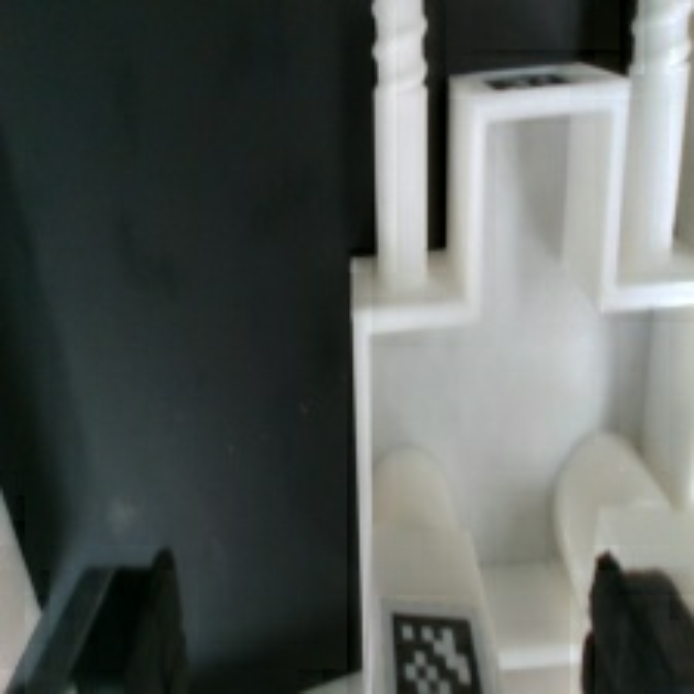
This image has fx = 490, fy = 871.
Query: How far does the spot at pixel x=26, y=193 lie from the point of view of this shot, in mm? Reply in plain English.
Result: From the viewpoint of this photo, the spot at pixel x=26, y=193 is 154 millimeters away.
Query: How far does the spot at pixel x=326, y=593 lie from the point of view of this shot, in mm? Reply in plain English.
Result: From the viewpoint of this photo, the spot at pixel x=326, y=593 is 187 millimeters away.
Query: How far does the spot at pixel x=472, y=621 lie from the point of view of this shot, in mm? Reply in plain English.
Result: From the viewpoint of this photo, the spot at pixel x=472, y=621 is 126 millimeters away.
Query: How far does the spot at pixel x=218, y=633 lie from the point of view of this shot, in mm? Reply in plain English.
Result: From the viewpoint of this photo, the spot at pixel x=218, y=633 is 190 millimeters away.
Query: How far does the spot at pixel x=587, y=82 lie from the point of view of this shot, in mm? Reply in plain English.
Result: From the viewpoint of this photo, the spot at pixel x=587, y=82 is 131 millimeters away.
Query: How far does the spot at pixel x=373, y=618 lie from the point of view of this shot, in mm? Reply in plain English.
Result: From the viewpoint of this photo, the spot at pixel x=373, y=618 is 126 millimeters away.
